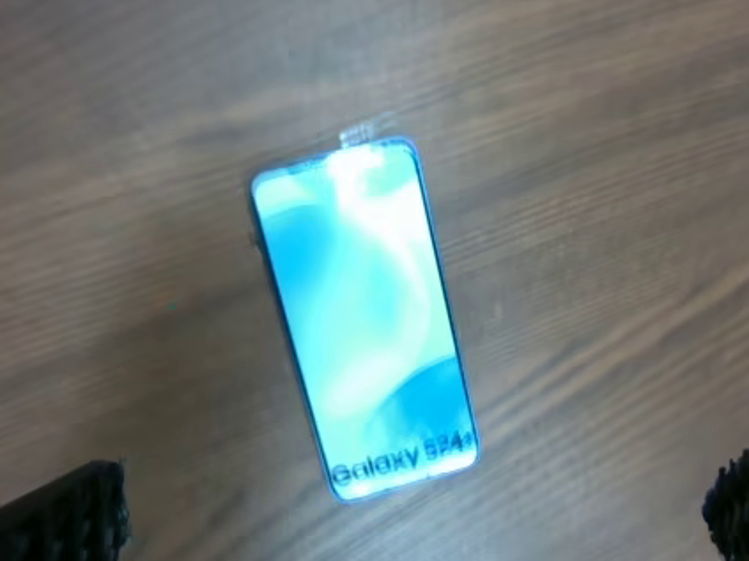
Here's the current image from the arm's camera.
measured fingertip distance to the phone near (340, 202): 0.174 metres.
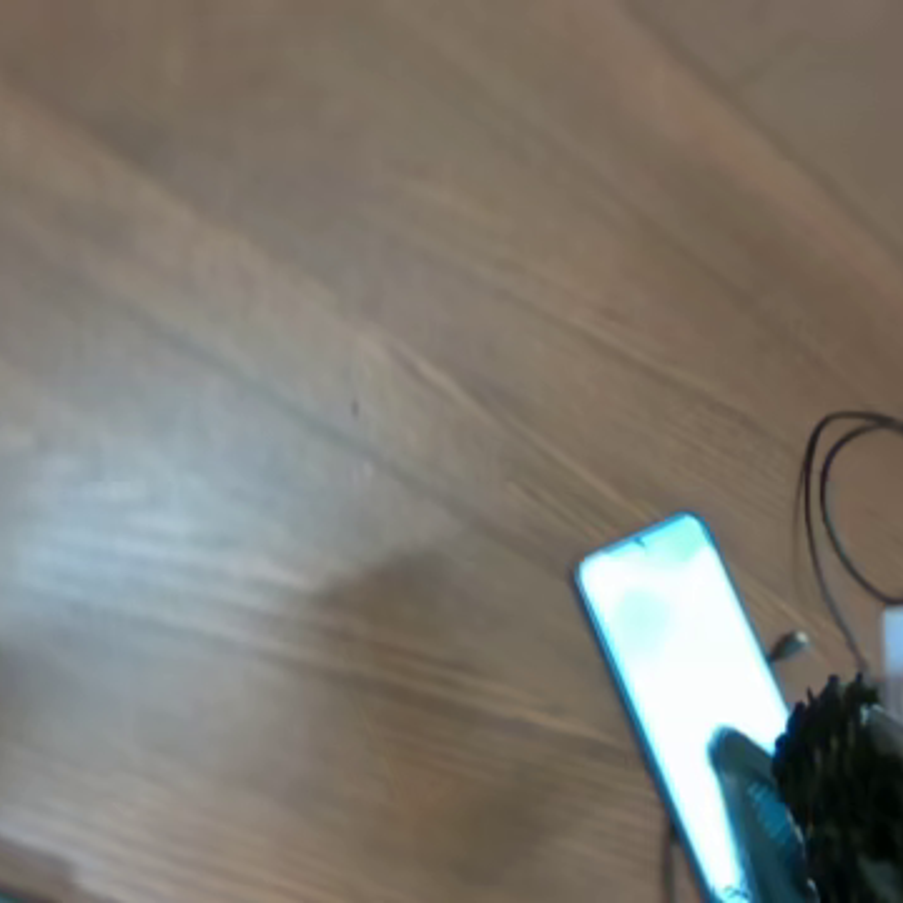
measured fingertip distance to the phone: 0.288 metres.
